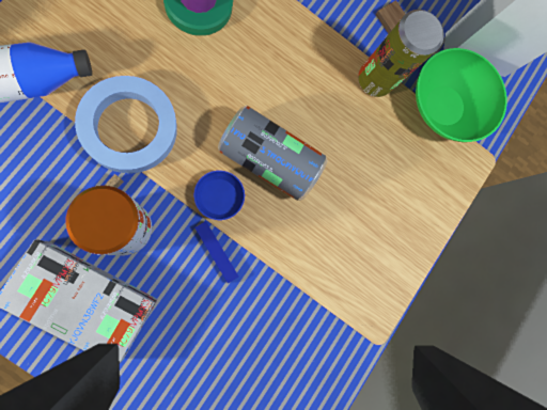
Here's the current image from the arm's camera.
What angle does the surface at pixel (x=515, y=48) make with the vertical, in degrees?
0
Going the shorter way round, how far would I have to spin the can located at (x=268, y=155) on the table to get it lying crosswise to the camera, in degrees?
31
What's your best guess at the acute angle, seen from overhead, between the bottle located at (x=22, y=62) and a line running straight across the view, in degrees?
13
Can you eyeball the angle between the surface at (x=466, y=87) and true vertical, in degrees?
49
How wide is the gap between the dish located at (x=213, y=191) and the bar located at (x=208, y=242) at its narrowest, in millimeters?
6
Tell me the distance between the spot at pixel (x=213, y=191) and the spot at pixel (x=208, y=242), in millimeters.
65
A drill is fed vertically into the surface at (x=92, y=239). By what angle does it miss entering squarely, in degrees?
0
